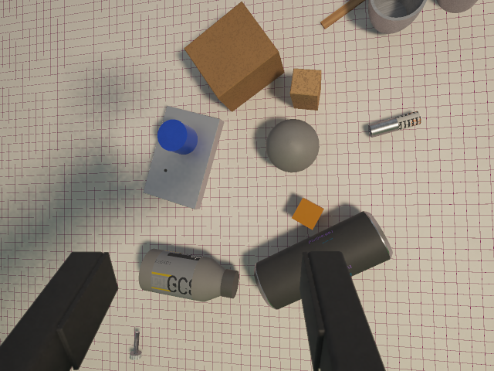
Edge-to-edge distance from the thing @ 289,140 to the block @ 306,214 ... 28mm
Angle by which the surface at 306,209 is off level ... 0°
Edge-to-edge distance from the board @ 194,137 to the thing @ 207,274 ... 52mm
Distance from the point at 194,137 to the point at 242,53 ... 105mm
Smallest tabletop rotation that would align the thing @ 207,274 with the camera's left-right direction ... 6°
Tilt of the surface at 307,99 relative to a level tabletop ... 90°
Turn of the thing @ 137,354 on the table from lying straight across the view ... 86°
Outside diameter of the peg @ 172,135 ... 35mm
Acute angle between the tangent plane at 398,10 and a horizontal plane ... 0°
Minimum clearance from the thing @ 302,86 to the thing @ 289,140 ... 19mm
